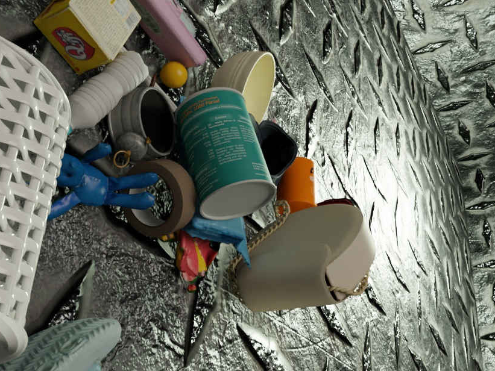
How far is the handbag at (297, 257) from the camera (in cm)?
87.4
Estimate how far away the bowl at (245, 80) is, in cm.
93.7
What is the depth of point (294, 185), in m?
1.050
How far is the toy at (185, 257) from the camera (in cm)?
75.8
